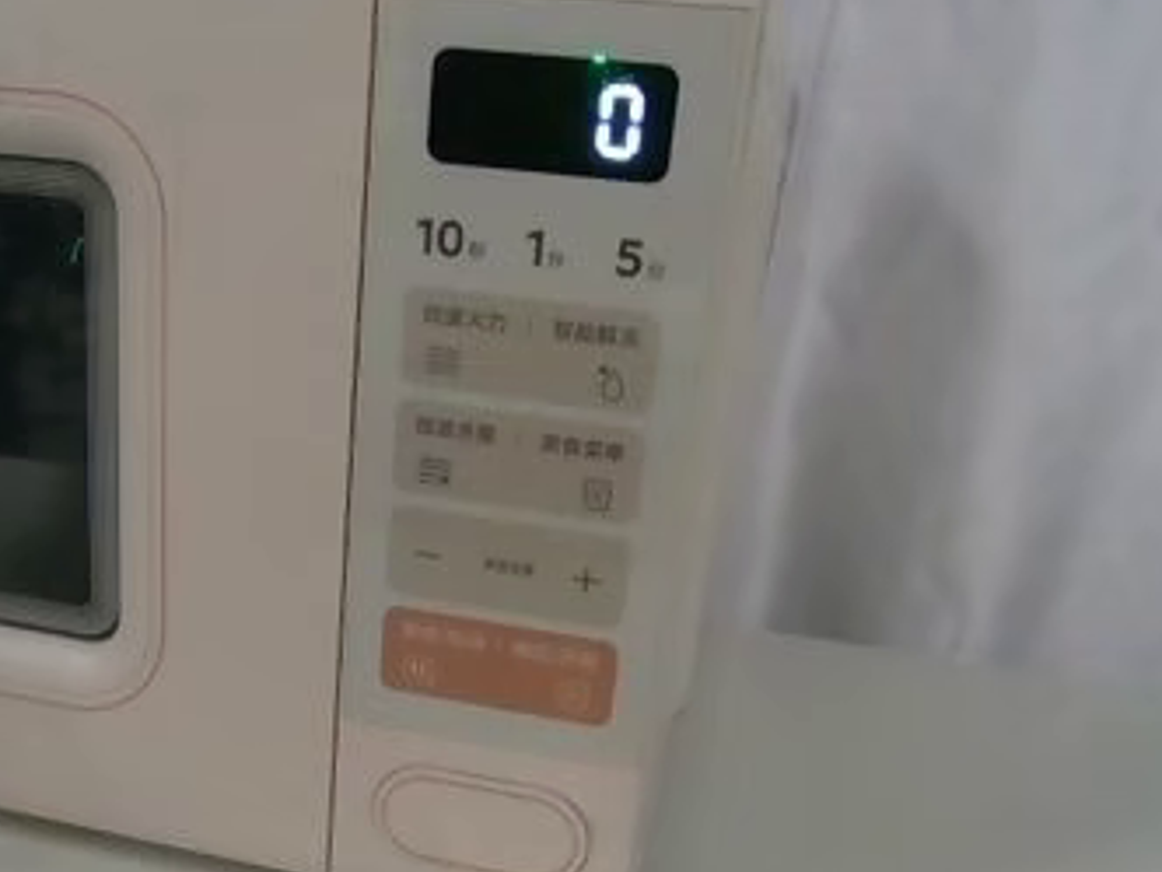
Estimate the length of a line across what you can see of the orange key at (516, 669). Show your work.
True size ≈ 5.7 cm
Edge pixels: (384, 647), (612, 685)
Size in the image = √((612 − 384)² + (685 − 647)²) = 231 px
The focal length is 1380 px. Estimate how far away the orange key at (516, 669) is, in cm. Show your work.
Depth = focal length × true size ÷ size in the image = 1380 × 5.7 ÷ 231 = 34.1 cm
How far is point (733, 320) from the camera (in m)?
0.317
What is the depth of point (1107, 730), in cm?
53.8
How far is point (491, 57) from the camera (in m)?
0.292
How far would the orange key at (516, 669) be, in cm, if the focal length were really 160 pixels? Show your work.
Depth = focal length × true size ÷ size in the image = 160 × 5.7 ÷ 231 = 3.9 cm
